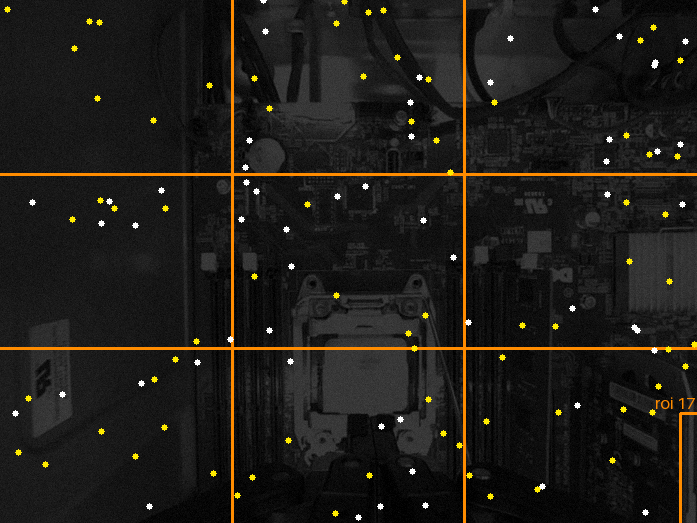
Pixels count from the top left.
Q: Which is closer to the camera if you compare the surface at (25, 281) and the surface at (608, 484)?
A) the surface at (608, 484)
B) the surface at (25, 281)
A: B
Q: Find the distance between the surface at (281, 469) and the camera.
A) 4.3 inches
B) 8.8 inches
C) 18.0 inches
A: A
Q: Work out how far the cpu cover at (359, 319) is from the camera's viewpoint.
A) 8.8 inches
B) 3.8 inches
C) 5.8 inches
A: A
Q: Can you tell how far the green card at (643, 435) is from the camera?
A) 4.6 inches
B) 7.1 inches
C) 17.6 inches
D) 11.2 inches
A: B
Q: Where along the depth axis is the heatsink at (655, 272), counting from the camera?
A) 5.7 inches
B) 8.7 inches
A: B
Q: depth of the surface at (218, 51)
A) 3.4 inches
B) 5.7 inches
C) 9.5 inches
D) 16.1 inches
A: C
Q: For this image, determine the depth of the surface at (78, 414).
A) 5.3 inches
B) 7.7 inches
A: A
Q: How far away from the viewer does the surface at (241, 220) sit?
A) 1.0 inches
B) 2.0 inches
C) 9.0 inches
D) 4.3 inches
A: C
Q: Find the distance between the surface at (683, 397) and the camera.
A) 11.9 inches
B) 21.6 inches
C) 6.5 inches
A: C
